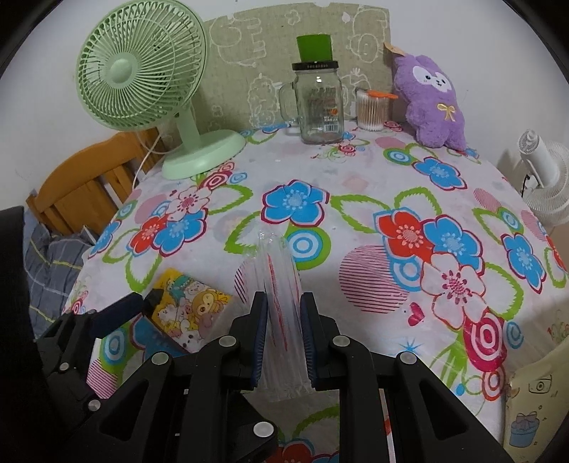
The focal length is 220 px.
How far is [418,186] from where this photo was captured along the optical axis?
22.6cm

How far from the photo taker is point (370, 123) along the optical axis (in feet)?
1.147

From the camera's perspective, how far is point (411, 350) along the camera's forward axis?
117 millimetres

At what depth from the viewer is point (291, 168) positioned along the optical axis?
0.287m

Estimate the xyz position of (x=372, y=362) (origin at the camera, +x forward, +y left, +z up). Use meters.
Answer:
(0.064, -0.032, -0.042)

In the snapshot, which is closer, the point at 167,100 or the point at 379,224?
the point at 379,224

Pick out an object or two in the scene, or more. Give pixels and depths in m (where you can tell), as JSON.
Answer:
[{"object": "glass mug jar", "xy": [320, 107]}, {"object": "cotton-swab holder", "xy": [371, 110], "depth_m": 0.327}, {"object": "green desk fan", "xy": [142, 82], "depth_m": 0.174}, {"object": "white fan", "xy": [547, 178]}, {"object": "purple plush toy", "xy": [434, 103], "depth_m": 0.253}, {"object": "tissue pack", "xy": [188, 306], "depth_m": 0.139}]

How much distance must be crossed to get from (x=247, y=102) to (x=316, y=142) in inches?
7.97

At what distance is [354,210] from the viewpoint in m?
0.213

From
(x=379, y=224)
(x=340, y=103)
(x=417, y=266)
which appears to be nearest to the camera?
(x=417, y=266)

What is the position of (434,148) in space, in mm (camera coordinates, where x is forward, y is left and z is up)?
(293, -269, 169)

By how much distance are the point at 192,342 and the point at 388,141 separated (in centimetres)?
39.2

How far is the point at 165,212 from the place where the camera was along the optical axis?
0.272 metres

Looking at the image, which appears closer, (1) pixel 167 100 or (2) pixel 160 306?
(2) pixel 160 306

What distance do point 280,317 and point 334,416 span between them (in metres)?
0.073

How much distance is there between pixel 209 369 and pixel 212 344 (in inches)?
0.54

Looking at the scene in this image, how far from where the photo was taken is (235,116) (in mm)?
420

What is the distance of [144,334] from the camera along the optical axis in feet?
0.498
